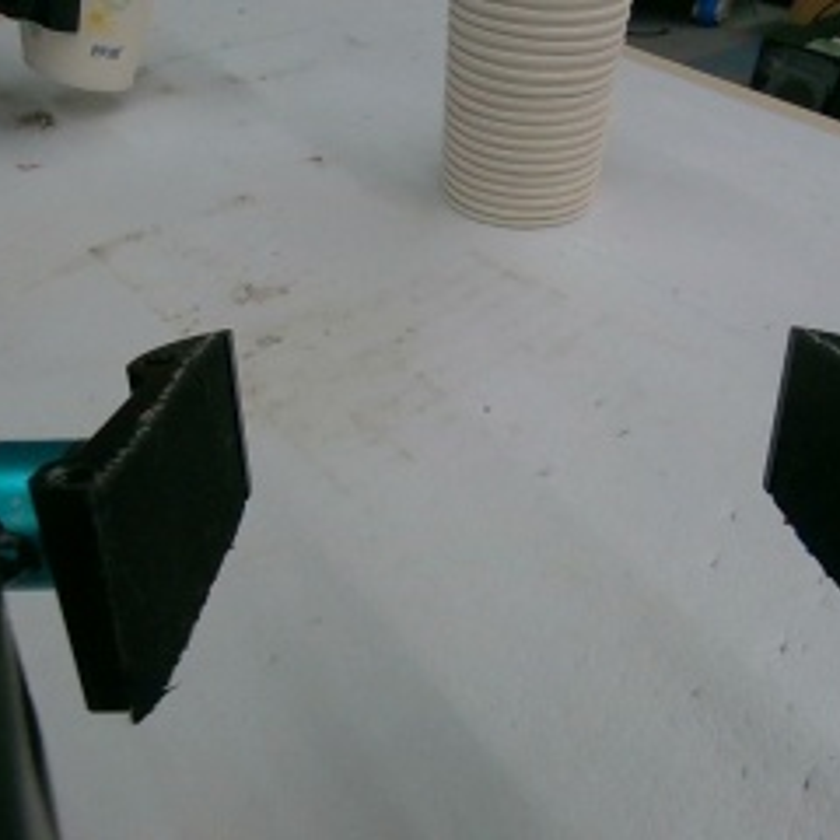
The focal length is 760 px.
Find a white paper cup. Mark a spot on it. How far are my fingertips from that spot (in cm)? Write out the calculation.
Where the fingertips would meet: at (507, 463), depth ≈ 11.2 cm
White paper cup: at (89, 61), depth ≈ 37.8 cm
Forward = object depth - fingertip depth = 37.8 - 11.2 = 26.6 cm
Right of the fingertips ≈ -18.8 cm
Down from the fingertips ≈ -18.6 cm
Distance = √(forward² + right² + down²) = √(26.6² + (-18.8)² + (-18.6)²) = 37.5 cm
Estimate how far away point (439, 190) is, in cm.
35.5
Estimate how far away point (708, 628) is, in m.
0.19
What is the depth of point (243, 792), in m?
0.16
